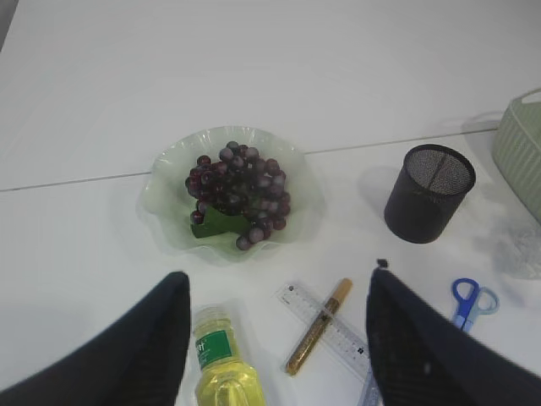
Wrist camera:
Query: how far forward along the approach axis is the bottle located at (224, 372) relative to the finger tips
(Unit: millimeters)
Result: 202
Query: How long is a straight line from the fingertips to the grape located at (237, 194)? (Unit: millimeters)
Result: 409
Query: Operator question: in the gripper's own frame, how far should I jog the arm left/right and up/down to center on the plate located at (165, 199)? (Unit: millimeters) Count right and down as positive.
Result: -141, 131
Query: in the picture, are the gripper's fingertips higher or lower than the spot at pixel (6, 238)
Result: Lower.
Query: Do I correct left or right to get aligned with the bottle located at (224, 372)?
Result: left
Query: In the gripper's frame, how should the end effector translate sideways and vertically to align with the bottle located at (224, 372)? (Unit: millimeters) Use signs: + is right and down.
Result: -47, 227
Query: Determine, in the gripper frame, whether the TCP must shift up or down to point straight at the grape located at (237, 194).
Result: down
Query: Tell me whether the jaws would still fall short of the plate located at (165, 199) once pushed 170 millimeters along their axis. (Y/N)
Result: Y.
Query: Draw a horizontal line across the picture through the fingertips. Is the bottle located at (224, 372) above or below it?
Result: Below.
